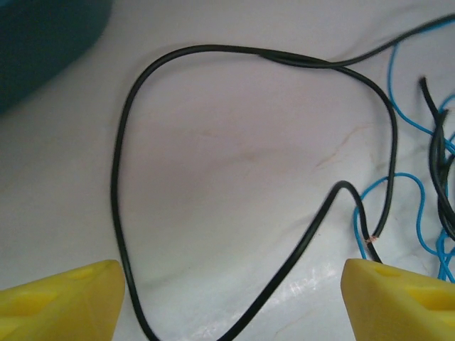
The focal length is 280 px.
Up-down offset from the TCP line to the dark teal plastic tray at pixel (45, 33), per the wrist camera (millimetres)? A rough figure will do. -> Up: 73 mm
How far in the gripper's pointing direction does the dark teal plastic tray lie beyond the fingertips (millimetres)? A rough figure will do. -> 24 mm
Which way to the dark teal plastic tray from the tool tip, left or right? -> Left
